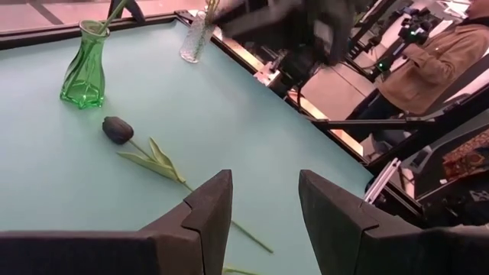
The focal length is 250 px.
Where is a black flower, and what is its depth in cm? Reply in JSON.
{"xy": [118, 130], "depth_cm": 36.5}
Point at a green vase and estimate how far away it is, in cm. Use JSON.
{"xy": [84, 84], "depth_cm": 37.0}
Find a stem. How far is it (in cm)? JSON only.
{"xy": [131, 141], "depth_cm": 39.5}
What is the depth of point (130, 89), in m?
0.465
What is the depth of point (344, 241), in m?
0.068
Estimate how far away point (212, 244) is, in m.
0.068
